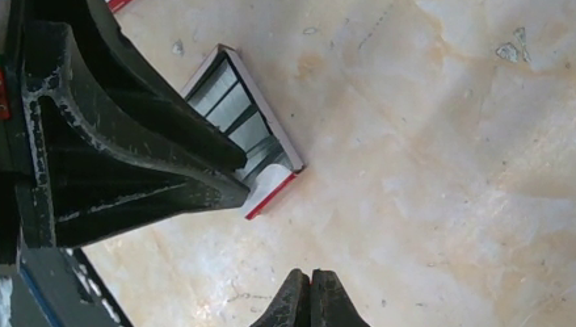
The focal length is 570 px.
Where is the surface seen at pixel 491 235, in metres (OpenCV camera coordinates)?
(0.074, 0.026, 0.200)

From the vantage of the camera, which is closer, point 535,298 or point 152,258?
point 535,298

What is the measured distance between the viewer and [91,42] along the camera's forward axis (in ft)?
0.610

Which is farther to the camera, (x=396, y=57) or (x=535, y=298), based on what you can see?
(x=396, y=57)

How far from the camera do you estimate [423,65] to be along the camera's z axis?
0.692 ft

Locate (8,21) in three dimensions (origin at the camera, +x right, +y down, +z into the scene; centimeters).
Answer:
(-6.9, -3.5, 14.9)

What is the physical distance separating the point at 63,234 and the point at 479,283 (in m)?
0.156

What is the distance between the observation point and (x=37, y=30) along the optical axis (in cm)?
15.1

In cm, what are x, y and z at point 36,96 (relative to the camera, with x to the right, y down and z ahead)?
(-6.2, -1.6, 14.7)

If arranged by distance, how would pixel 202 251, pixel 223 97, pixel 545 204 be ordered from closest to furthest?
pixel 545 204 → pixel 223 97 → pixel 202 251

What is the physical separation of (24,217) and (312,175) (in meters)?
0.115

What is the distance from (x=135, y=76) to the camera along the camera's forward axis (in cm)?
20.1

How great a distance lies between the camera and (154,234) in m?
0.330

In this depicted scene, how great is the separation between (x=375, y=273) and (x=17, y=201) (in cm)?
13.6

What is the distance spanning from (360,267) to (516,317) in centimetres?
6.8

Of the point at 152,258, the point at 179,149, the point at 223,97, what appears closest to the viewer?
the point at 179,149

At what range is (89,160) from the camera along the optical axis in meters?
0.198

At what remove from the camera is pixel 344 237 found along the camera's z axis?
0.796 feet

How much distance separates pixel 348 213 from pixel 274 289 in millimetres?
61

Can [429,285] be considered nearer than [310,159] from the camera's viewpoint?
Yes

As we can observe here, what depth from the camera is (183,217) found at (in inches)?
12.25

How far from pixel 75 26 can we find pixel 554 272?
17.4 cm

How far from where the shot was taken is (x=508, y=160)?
0.193 m
